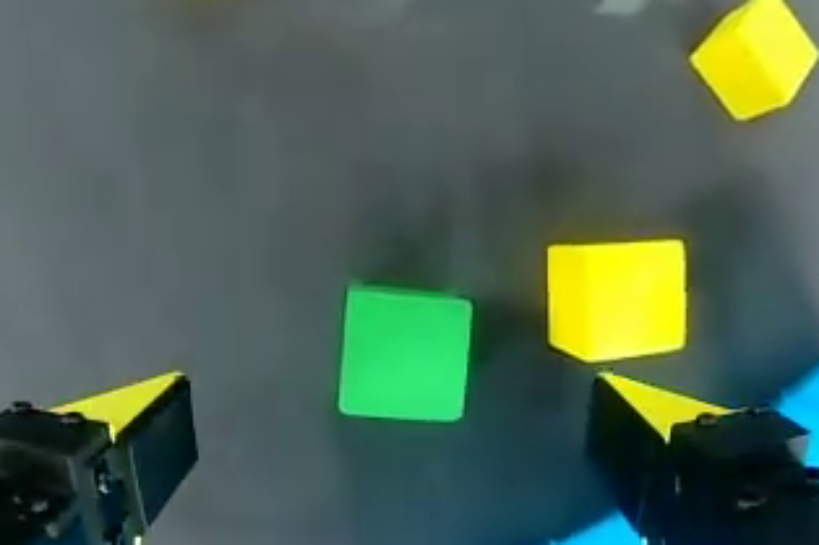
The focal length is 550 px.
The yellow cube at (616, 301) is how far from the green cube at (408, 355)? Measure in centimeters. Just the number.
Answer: 5
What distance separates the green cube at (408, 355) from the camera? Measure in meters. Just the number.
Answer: 0.12
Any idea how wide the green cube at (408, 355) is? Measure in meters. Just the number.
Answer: 0.03
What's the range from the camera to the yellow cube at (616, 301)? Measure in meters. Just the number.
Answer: 0.13
